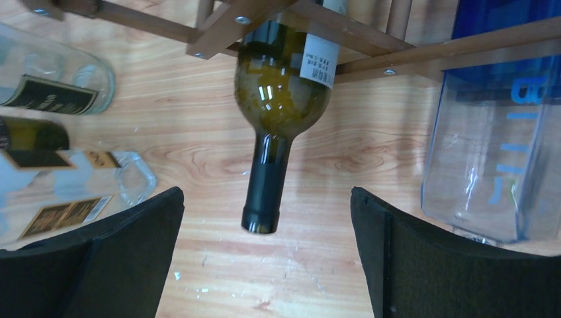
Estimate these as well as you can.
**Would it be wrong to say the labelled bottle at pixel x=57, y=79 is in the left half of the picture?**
No.

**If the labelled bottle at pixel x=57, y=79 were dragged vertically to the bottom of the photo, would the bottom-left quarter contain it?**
Yes.

